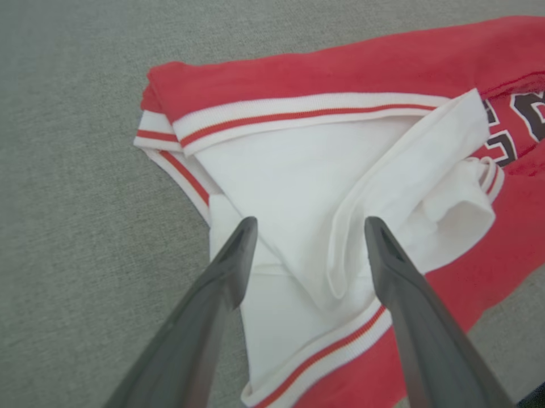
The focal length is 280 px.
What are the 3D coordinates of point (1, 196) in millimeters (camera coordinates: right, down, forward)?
(-124, -3, 135)

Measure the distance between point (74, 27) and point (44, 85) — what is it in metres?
0.048

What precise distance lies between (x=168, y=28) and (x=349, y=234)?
0.549 ft

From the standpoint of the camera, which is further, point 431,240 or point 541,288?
point 541,288

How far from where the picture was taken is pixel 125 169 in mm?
140

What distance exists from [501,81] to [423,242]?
12.4 cm

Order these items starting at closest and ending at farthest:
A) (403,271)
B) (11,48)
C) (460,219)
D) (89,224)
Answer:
(403,271), (460,219), (89,224), (11,48)

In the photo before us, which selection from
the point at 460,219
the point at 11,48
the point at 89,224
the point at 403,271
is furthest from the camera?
the point at 11,48

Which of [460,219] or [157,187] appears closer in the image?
[460,219]

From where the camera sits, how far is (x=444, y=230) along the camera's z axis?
0.371ft

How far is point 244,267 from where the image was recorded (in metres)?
0.089

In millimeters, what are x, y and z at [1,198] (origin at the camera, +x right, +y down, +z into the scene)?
(-123, -3, 135)

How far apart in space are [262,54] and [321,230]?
4.59 inches

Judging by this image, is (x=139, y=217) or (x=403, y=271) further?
(x=139, y=217)

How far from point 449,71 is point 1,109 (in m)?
0.245

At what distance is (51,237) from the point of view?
5.10 inches

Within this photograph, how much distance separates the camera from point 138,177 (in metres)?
0.139

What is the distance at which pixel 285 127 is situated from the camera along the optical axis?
13.2 centimetres

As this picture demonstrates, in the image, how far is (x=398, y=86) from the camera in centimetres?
14.1

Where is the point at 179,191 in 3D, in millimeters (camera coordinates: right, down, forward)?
(-44, -6, 137)

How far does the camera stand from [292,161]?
0.130 meters

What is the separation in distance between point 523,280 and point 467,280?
0.175 ft

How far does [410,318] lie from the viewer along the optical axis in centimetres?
6.4
